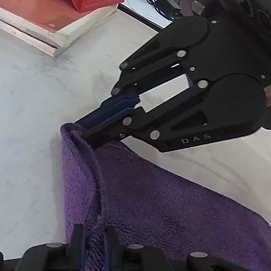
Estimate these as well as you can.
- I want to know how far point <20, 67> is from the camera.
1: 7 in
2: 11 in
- 2
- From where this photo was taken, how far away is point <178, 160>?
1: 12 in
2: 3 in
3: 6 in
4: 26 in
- 1
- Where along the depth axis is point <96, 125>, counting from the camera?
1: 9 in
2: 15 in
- 1
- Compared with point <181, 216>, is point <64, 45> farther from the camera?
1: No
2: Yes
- 2
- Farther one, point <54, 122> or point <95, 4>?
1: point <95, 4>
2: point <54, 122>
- 1
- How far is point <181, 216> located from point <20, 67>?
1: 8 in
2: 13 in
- 1
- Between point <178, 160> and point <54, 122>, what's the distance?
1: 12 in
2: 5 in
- 2
